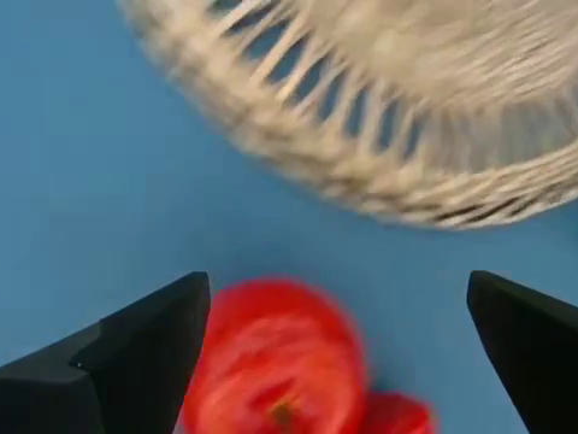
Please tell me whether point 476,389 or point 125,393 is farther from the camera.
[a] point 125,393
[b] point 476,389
[b] point 476,389
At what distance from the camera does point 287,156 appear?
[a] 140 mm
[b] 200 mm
[b] 200 mm
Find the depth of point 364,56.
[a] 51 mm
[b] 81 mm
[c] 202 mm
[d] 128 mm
[c] 202 mm
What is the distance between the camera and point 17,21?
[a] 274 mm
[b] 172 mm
[b] 172 mm
